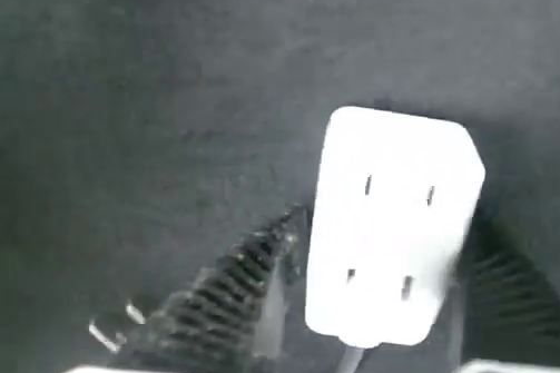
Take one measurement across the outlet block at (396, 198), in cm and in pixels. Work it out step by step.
Actual span ≈ 5.4 cm
Opposite edges: (372, 347), (411, 115)
Apparent span = sqrt((411 - 372)^2 + (347 - 115)^2) = 235 px
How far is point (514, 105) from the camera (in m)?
0.10
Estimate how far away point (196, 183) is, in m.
0.12
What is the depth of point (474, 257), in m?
0.11
